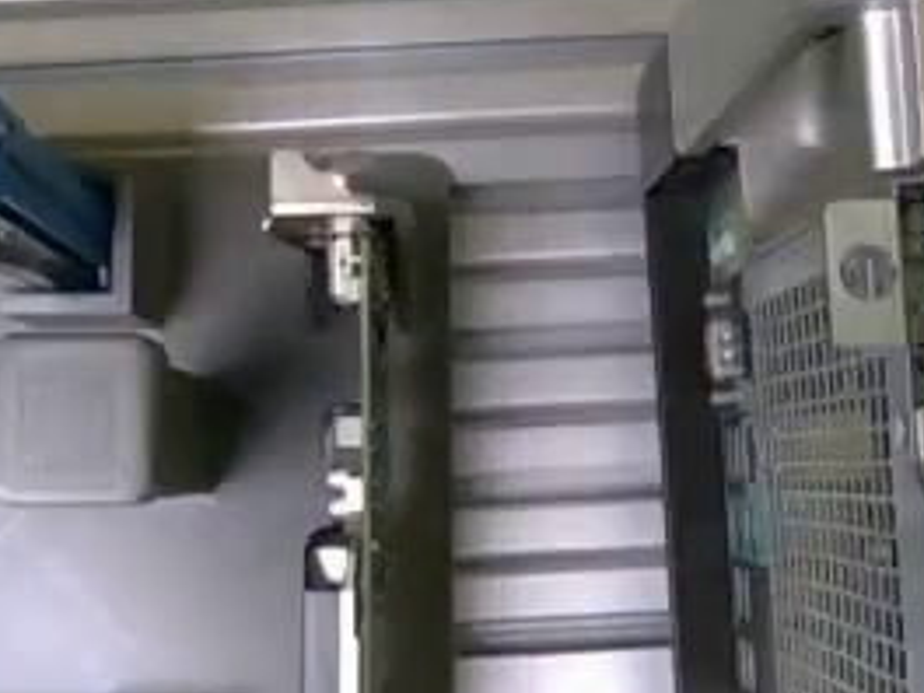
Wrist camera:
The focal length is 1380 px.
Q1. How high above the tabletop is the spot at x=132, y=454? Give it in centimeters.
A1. around 14.7 centimeters

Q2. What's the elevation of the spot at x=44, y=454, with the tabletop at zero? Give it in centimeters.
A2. around 14.7 centimeters

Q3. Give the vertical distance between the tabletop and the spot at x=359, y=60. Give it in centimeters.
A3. around 0.0 centimeters

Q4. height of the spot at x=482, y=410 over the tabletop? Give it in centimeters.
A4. around 0.0 centimeters

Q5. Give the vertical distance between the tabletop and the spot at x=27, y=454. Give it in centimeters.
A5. around 14.7 centimeters

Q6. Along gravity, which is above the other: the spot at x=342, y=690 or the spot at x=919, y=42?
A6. the spot at x=919, y=42

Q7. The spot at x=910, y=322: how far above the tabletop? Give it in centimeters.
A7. around 15.6 centimeters

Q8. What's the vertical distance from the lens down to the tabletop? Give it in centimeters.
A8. around 37.8 centimeters

